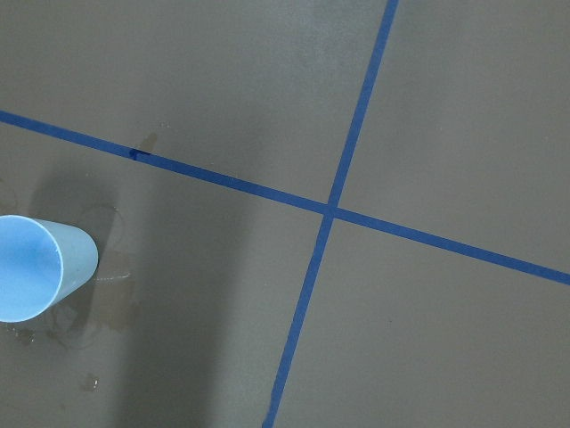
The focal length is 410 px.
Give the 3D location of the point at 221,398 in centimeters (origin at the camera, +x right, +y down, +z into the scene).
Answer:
(-5.9, 17.2, 38.0)

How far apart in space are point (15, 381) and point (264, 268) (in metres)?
0.251

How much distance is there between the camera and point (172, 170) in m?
0.378

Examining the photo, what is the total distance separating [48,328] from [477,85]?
1.503ft

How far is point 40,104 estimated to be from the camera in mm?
375

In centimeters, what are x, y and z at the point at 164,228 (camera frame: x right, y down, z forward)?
(-11.1, 1.5, 37.8)

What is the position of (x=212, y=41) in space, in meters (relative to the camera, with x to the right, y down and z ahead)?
(-0.067, -0.157, 0.378)

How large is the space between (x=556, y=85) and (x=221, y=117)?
1.040 ft

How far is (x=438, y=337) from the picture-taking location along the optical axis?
1.263 feet

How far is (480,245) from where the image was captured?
0.386 metres

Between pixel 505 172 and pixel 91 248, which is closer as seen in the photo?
pixel 91 248

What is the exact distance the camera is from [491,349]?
386 mm

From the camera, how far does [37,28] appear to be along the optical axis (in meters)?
0.374

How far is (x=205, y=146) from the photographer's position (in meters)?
0.378

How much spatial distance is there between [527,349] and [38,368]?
456 mm

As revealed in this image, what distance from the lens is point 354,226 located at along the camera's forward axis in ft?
1.254

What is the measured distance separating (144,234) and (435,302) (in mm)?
277

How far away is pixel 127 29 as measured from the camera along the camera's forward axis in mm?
376

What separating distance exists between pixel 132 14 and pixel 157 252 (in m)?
0.220
